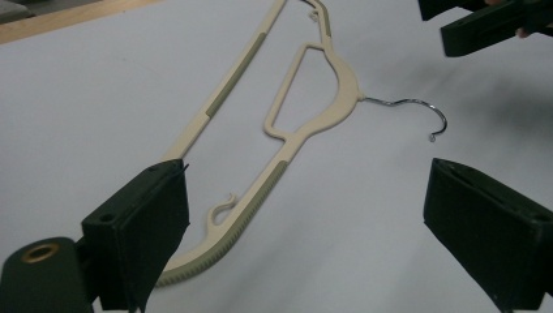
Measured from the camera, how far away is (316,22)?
359mm

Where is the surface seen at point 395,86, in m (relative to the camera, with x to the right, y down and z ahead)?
(0.118, -0.070, 0.281)

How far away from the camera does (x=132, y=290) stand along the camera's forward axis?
65 millimetres

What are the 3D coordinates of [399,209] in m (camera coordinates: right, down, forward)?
(0.083, 0.036, 0.190)

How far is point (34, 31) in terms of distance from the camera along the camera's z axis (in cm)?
33.4

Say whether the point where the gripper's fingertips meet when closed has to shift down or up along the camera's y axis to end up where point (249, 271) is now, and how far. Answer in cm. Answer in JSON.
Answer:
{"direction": "down", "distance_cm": 5.7}

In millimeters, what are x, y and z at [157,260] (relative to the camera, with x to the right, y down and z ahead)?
(-32, 28, 75)

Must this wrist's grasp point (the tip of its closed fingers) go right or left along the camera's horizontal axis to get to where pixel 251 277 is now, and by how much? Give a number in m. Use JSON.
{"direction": "left", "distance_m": 0.024}

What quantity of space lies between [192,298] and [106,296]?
9.2 cm

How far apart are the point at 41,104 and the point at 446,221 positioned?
29.1 cm

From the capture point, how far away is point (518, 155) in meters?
0.230

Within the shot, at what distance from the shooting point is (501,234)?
6.8cm

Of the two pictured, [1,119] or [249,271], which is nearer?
[249,271]

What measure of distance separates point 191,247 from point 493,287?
0.141 meters

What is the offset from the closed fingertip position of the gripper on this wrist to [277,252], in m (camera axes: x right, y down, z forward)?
(-0.010, 0.049, 0.052)

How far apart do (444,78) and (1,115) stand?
1.314 feet

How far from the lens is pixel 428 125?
0.246 meters

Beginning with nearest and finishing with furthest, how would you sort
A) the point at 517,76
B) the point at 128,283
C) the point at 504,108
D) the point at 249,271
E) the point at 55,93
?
the point at 128,283
the point at 249,271
the point at 55,93
the point at 504,108
the point at 517,76

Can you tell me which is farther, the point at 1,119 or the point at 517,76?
the point at 517,76

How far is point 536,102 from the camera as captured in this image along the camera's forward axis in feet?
0.912

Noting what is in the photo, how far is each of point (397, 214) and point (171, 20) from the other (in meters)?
0.324

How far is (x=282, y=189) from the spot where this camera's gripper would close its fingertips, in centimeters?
8.2

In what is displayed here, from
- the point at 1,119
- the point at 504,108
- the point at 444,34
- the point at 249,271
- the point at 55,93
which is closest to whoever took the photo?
the point at 249,271

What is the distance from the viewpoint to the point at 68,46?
0.287m

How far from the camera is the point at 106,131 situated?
0.216 metres

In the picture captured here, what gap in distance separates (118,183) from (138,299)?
0.142 m

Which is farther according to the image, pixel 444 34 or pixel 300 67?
pixel 300 67
